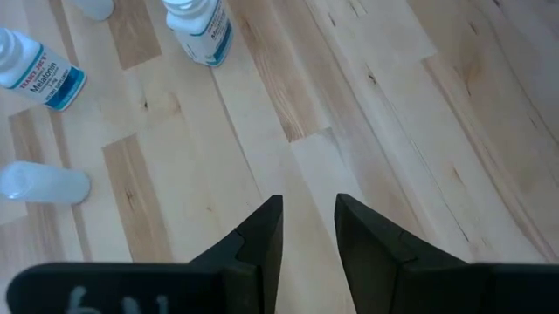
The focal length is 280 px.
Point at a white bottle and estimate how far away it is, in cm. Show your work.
Position in the image: (37, 74)
Endpoints: (23, 93), (46, 47)
Apparent size = sqrt((46 - 23)^2 + (93 - 47)^2) = 51 px
Real size: about 4.6 cm
Distance from the camera = focal length * real size / apparent size = 280 * 4.6 / 51 = 25.3 cm
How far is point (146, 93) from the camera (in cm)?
29.3
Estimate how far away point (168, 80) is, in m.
0.295
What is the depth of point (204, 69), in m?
0.295
